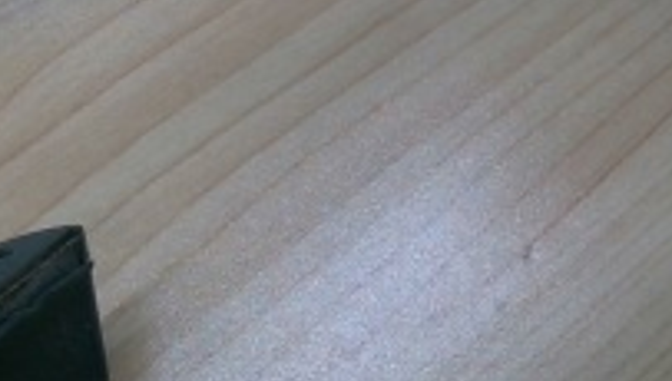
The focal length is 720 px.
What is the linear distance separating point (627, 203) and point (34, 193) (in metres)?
0.09

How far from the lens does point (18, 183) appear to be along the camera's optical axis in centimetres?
11.4

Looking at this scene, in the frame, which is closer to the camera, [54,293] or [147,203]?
[54,293]

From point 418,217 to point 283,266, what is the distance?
0.070 feet

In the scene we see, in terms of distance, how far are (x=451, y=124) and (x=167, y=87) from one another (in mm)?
46

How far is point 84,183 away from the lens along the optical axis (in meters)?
0.11

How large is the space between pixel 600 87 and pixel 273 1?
0.188 feet

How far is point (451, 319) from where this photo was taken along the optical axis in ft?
0.33

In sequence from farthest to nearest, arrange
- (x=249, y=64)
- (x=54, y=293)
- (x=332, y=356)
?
(x=249, y=64) > (x=332, y=356) > (x=54, y=293)

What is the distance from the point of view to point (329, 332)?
10.0 centimetres

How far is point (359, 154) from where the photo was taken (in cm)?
11.3

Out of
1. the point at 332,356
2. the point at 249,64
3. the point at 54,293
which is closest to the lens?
the point at 54,293

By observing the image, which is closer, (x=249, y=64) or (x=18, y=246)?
(x=18, y=246)

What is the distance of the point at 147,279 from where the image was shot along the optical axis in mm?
105

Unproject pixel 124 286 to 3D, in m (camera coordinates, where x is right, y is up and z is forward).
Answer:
(-0.030, -0.014, 0.105)

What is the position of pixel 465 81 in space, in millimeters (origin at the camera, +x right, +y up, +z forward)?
(21, 18, 119)

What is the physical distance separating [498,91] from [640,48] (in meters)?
0.03

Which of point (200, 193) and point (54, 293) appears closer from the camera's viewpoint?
point (54, 293)

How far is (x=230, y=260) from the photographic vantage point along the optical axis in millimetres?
106

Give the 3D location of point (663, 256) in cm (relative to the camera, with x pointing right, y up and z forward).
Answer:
(4.8, -1.0, 10.2)

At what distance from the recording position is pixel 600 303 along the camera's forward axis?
0.10 metres

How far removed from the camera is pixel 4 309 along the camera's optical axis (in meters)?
0.07
